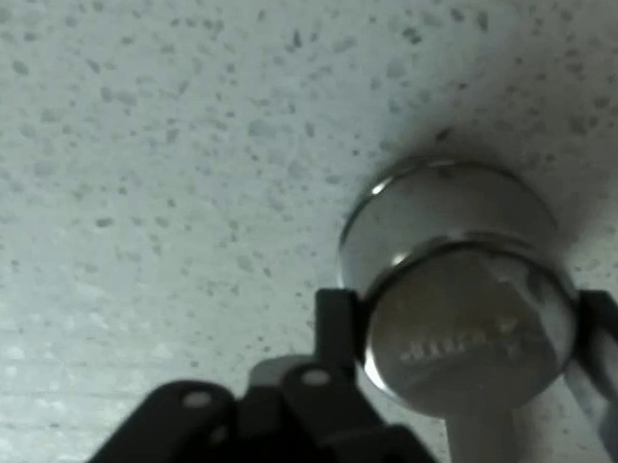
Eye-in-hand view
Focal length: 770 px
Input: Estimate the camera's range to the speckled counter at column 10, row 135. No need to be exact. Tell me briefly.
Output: It's roughly 17 cm from the lens.
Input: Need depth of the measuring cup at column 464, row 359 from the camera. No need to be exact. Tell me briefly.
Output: Somewhere near 16 cm.
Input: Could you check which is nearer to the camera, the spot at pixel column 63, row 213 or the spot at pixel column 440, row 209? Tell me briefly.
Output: The spot at pixel column 440, row 209 is closest.
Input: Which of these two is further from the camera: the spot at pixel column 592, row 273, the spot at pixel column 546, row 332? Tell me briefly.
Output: I think the spot at pixel column 592, row 273.
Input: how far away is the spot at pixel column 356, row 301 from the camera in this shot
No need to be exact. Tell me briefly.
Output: The camera is 16 cm from the spot at pixel column 356, row 301.
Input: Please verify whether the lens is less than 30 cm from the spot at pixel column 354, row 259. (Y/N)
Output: Y
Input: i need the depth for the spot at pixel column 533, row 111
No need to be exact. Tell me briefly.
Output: I'd estimate 17 cm.
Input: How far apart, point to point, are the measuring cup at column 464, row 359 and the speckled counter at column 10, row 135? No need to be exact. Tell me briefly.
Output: Around 11 cm.
